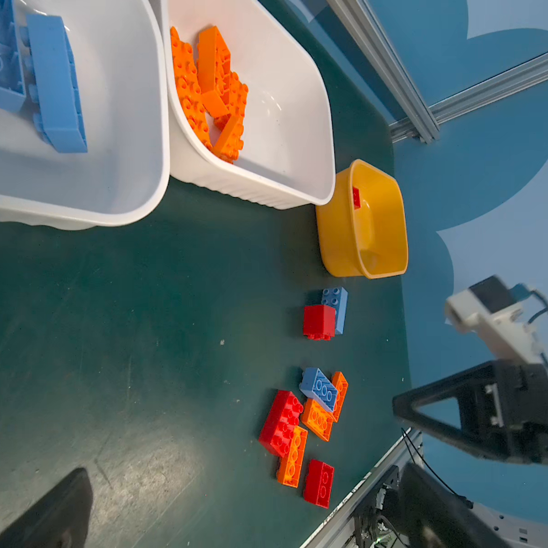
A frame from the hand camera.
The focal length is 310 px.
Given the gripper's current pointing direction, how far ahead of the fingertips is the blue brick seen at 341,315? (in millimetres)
315 mm

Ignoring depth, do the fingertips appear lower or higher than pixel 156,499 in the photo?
higher

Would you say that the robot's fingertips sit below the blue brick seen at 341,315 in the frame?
yes

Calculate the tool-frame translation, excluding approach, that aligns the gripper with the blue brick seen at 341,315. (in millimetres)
right by 137 mm, down by 140 mm

